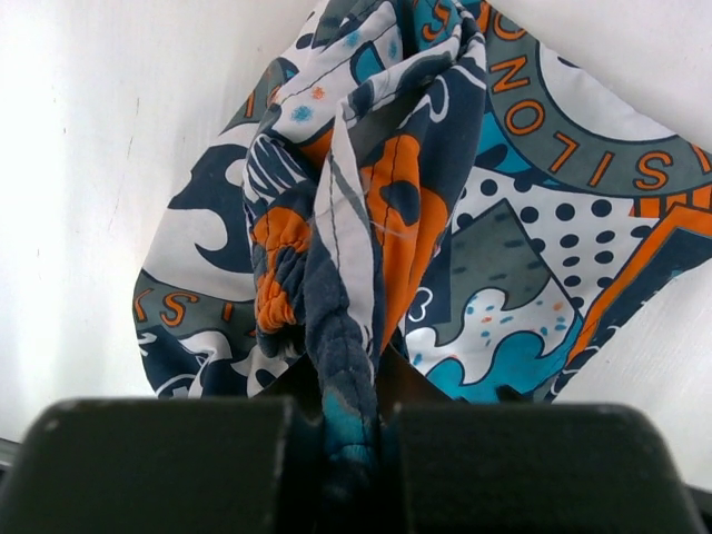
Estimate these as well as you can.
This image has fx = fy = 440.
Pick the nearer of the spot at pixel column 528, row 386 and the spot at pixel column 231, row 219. the spot at pixel column 231, row 219
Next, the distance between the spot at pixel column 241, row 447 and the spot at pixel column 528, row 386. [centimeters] roughly 31.3 cm
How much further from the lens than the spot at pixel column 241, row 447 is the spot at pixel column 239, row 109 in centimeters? roughly 22.9 cm
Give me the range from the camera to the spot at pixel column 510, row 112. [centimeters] roughly 23.7 cm
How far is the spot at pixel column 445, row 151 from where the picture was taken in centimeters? roughly 14.0 cm
